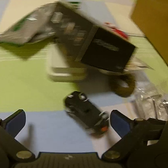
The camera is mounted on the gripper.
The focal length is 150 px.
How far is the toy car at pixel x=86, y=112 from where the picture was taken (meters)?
roughly 0.184 meters
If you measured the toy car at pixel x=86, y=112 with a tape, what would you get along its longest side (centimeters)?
roughly 6.9 centimeters
